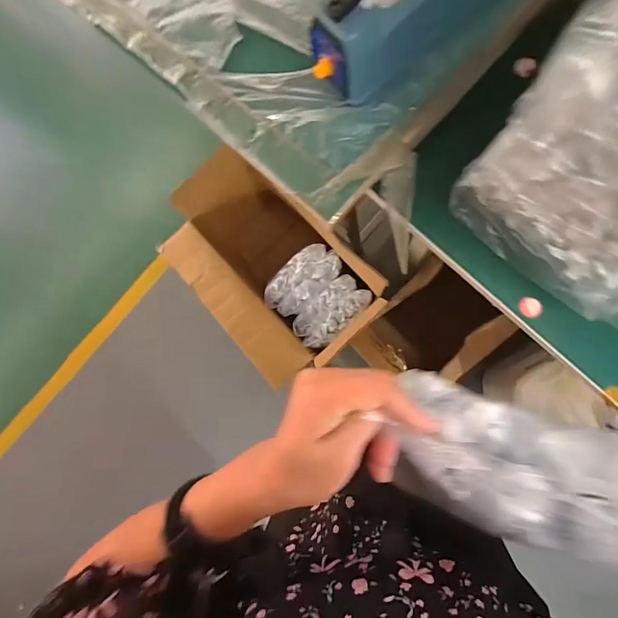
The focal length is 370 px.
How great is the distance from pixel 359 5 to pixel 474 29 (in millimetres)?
146

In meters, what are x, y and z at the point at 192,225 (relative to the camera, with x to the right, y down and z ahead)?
(-0.328, -0.234, 1.038)

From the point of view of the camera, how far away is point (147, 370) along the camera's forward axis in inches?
58.42

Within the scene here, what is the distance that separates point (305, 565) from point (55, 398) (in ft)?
5.145

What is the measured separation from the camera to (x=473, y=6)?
1.263 ft

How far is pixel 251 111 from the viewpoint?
18.05 inches

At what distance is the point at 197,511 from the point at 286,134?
392 mm

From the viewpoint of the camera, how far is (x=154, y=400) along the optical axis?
1577 mm

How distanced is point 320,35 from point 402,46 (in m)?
0.086

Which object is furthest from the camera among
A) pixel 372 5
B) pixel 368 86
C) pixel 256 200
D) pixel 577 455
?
pixel 256 200

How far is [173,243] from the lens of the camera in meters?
1.036

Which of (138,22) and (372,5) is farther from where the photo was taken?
(138,22)

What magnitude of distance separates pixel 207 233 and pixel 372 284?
535 mm

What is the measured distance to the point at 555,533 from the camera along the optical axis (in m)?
0.206

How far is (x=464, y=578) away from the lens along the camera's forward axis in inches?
9.47

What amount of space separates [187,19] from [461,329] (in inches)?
33.65

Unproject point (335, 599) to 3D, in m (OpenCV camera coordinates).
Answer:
(0.017, 0.184, 0.230)

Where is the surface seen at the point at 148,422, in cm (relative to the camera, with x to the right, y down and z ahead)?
(-70.8, 50.1, 163.0)

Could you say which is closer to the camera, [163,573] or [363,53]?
[163,573]

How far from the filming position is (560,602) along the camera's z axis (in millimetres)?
1292

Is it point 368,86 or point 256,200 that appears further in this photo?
point 256,200

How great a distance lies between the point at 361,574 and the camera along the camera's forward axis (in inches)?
9.73

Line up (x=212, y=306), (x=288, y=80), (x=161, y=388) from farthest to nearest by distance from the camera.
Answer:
(x=161, y=388) → (x=212, y=306) → (x=288, y=80)
